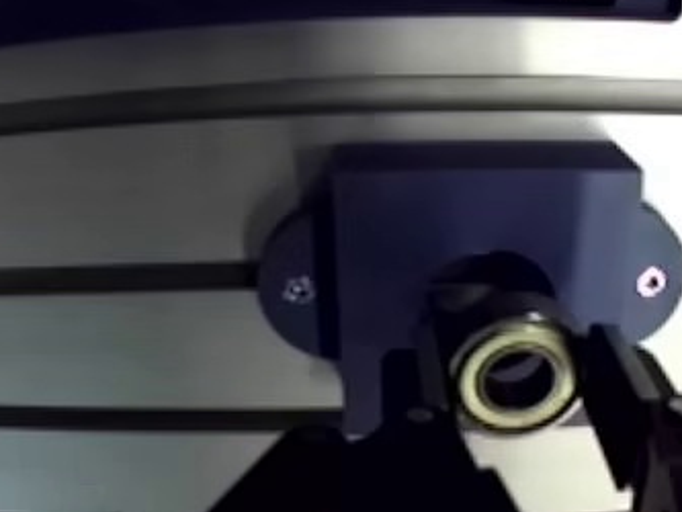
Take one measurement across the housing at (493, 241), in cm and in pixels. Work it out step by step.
True size ≈ 10.3 cm
Opposite edges: (266, 318), (639, 193)
Apparent size = sqrt((639 - 266)^2 + (318 - 193)^2) = 393 px
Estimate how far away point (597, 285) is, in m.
0.194
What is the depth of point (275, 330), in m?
0.215
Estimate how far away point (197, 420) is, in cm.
24.5
